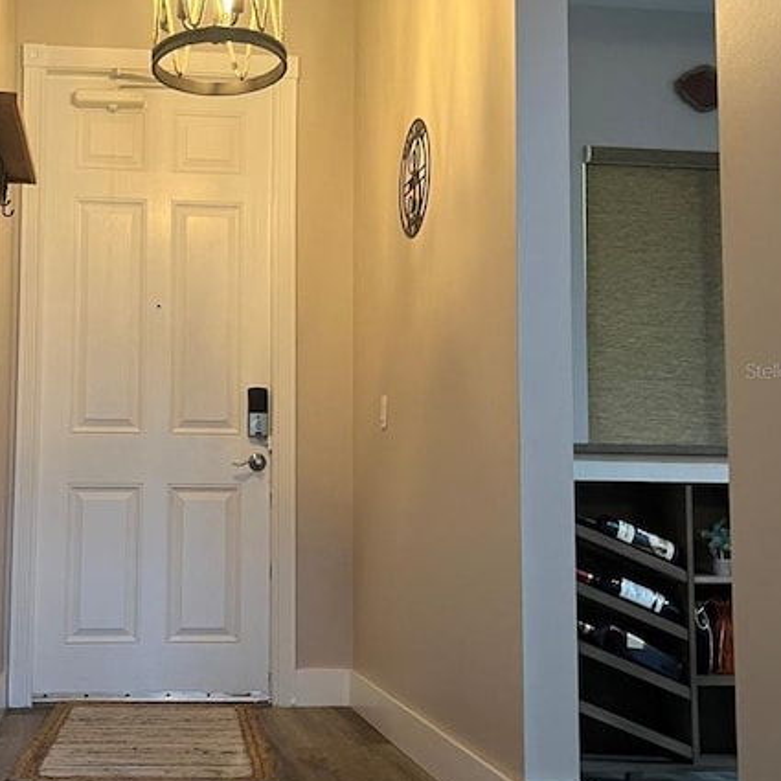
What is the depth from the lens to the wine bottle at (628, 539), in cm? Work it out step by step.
Edges: (581, 518), (675, 560)
Physical size parallel to the image plane ≈ 26.4 cm
Apparent size = √((675 - 581)² + (560 - 518)²) = 103 px
Focal length ≈ 1130 px
Distance = focal length × physical size / apparent size = 1130 × 26.4 / 103 = 289.6 cm
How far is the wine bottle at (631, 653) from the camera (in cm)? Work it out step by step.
Edges: (578, 623), (684, 670)
Physical size parallel to the image plane ≈ 29.4 cm
Apparent size = √((684 - 578)² + (670 - 623)²) = 116 px
Distance = focal length × physical size / apparent size = 1130 × 29.4 / 116 = 286.4 cm
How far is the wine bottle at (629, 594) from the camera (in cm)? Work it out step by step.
Edges: (577, 569), (681, 613)
Physical size parallel to the image plane ≈ 28.7 cm
Apparent size = √((681 - 577)² + (613 - 569)²) = 113 px
Distance = focal length × physical size / apparent size = 1130 × 28.7 / 113 = 287.0 cm
